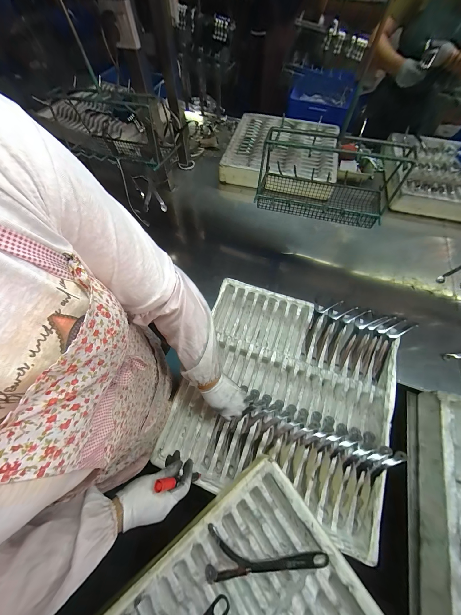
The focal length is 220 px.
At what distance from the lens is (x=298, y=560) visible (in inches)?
15.18

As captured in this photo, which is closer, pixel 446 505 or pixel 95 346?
pixel 95 346

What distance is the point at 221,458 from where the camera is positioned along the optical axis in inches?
22.64

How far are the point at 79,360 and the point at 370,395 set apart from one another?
2.145 feet

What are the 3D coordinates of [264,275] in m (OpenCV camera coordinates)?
(0.219, -0.207, 1.386)

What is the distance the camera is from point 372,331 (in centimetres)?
64.9

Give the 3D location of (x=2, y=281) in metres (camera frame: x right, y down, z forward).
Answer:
(-0.161, -0.018, 0.153)

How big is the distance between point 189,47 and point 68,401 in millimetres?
1811

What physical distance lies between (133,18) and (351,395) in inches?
50.50

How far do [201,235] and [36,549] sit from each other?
3.957ft

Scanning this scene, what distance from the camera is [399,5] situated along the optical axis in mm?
813

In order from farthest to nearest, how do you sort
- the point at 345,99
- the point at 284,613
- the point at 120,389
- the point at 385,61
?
the point at 345,99, the point at 385,61, the point at 284,613, the point at 120,389

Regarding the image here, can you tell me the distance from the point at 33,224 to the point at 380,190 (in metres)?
0.692

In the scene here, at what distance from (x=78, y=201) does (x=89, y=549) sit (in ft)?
1.428

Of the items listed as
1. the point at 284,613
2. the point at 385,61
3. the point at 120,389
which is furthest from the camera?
the point at 385,61

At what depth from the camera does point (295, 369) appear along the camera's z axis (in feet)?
1.971

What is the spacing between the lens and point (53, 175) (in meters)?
0.178

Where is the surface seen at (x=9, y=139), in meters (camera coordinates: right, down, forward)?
(-0.158, -0.120, 0.155)

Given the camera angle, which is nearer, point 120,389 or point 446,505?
point 120,389

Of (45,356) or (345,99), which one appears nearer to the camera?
(45,356)

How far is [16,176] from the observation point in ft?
0.518

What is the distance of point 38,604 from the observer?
262 mm

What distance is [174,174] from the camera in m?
1.134
